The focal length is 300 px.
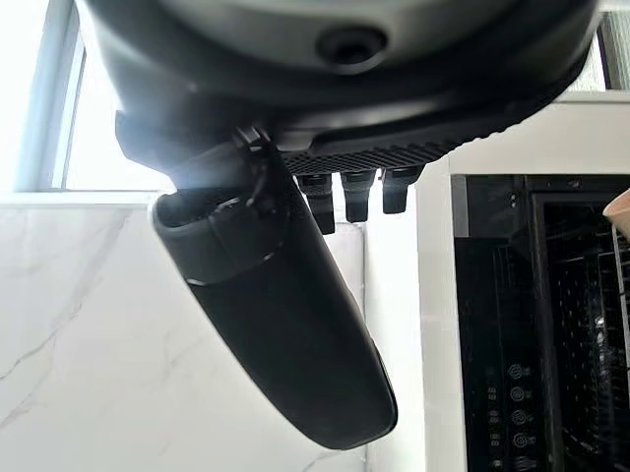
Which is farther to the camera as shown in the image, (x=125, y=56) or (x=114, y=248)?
(x=114, y=248)

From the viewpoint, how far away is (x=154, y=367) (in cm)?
54.0

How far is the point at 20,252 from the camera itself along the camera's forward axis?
56.6 centimetres

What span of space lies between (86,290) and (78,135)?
471 mm

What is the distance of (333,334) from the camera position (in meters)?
0.070

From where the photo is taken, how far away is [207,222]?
55 mm

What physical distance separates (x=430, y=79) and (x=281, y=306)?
0.164ft

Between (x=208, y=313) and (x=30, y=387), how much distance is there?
0.725 metres

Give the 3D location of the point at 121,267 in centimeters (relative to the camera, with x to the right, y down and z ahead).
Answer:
(-36.4, 4.1, 56.3)

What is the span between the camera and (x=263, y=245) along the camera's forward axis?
58mm

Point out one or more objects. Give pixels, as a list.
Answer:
- cup [620, 206]

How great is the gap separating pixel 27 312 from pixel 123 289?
18.6cm

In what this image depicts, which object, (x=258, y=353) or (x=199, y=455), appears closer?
(x=258, y=353)

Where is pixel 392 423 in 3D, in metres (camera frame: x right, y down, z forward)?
(0.024, 0.053, 0.089)

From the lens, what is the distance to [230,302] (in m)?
0.063

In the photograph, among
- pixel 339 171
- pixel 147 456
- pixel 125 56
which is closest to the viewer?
pixel 125 56

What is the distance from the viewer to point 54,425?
52.6cm

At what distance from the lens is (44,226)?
0.572m
